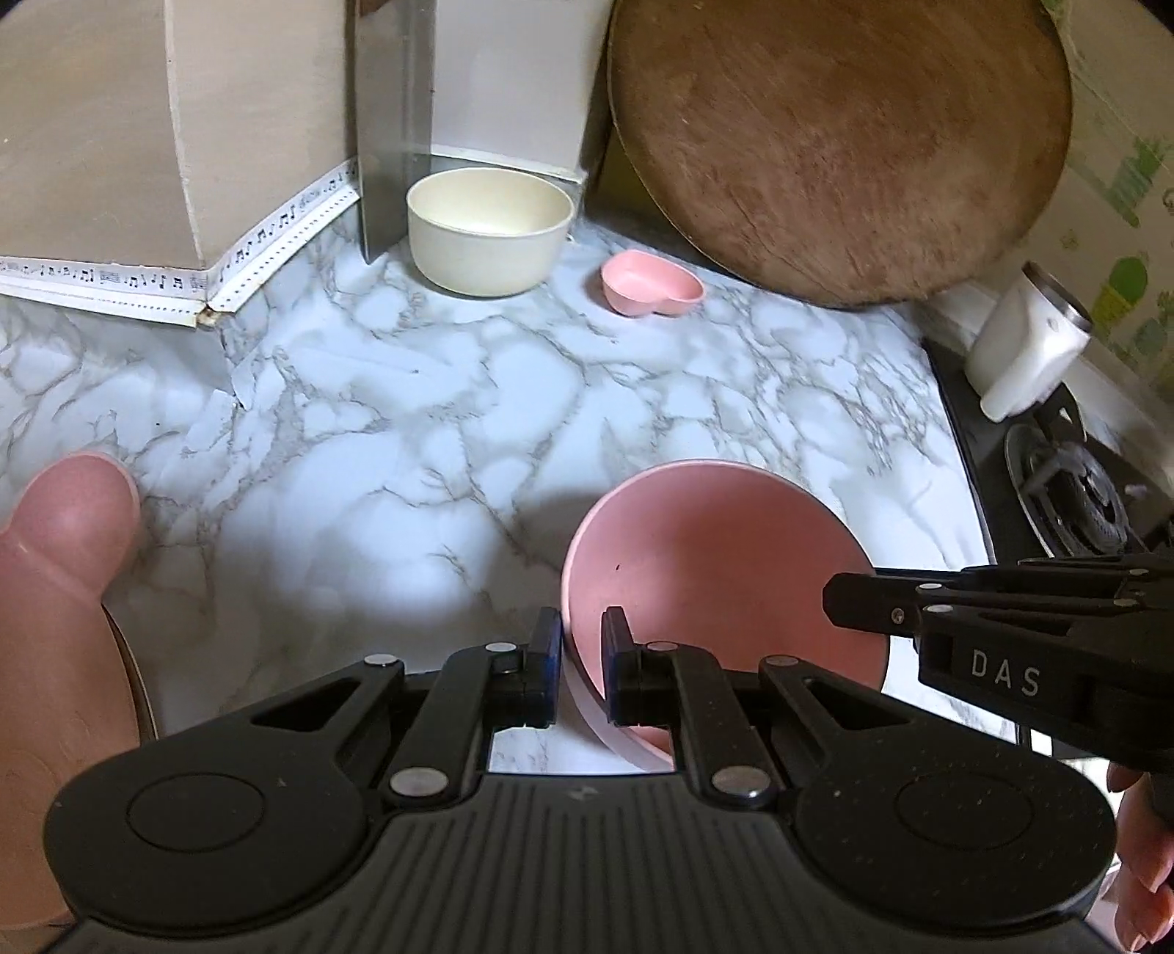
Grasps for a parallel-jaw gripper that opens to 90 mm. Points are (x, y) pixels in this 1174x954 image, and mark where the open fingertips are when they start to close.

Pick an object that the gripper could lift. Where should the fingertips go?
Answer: [[591, 277], [707, 316]]

